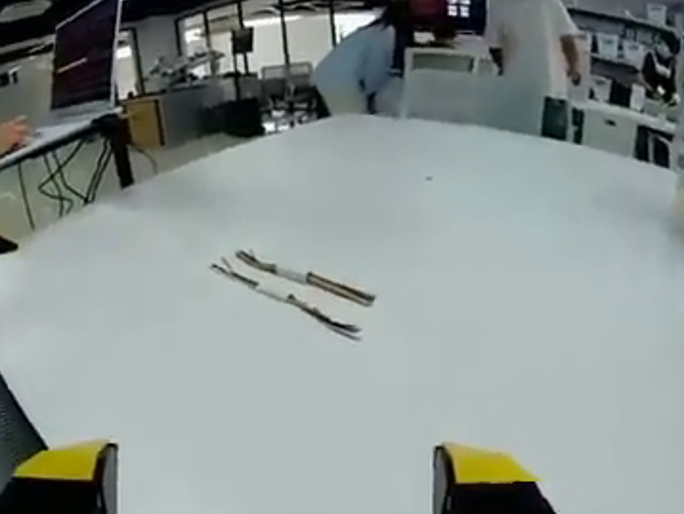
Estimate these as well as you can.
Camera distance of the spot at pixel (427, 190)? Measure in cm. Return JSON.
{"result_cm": 59}
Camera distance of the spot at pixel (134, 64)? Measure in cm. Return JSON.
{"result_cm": 518}
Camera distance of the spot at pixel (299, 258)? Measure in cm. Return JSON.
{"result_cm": 41}
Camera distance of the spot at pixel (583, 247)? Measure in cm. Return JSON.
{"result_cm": 42}
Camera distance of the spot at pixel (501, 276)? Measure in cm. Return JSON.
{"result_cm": 37}
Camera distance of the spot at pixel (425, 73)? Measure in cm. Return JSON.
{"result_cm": 120}
